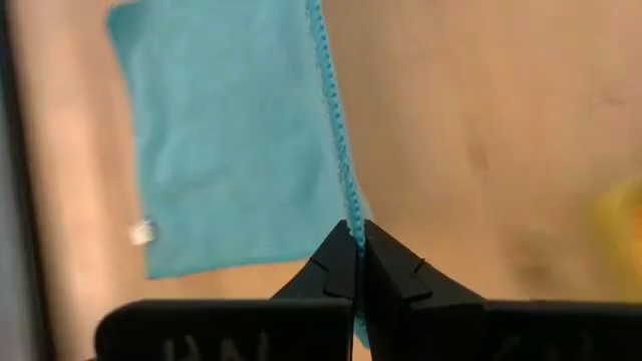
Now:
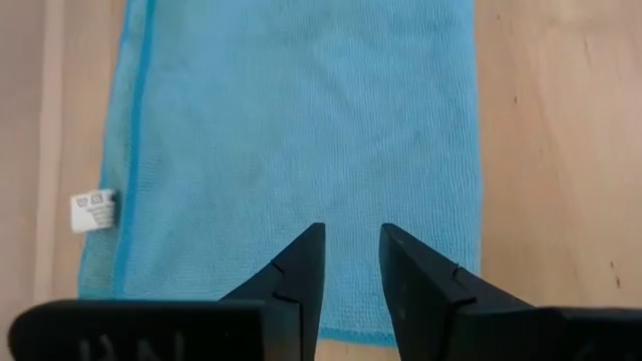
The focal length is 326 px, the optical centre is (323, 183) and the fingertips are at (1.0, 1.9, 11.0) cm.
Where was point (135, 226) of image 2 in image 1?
[167, 237]
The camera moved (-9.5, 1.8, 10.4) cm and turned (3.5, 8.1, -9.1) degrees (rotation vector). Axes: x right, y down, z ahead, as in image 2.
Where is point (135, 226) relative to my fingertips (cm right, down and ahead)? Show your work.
In image 1: (167, 237)
Lens distortion: small
With the camera's turn undone = (167, 237) rotated by (-3.5, -8.1, 9.1) degrees = (95, 231)
Shift in x = 95 − 135 = -40 px
Pixels from centre = 95 − 323 = -228 px
Depth = (focal length × move right − pixels from centre × move ahead) ÷ shift = (326 × (-9.5) − (-228) × 10.4) ÷ (-40) = (-3097 − (-2371.2)) ÷ (-40) = -725.8 ÷ (-40) = 18.1 cm
Right of the camera = (x − centre x) × depth ÷ focal length = (135 − 323) × 18.1 ÷ 326 = -10.4 cm
Down from the camera = (y − centre y) × depth ÷ focal length = (226 − 183) × 18.1 ÷ 326 = 2.4 cm
From the fingertips = (right, down, depth) − fingertips = (-10.4, 2.4, 18.1) − (1.0, 1.9, 11.0) = (-11.4, 0.5, 7.1) cm
Between the fingers? no
